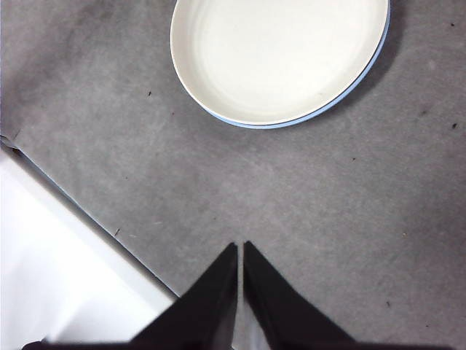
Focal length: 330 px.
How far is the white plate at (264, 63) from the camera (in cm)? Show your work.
Real span ≈ 19.0 cm
Edges: (174, 64), (371, 64)
Apparent span = 371 − 174 = 197 px
Depth = focal length × real span ÷ apparent span = 330 × 19.0 ÷ 197 = 31.8 cm
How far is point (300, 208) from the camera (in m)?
0.289
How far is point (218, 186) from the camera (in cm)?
32.2
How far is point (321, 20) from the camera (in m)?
0.312
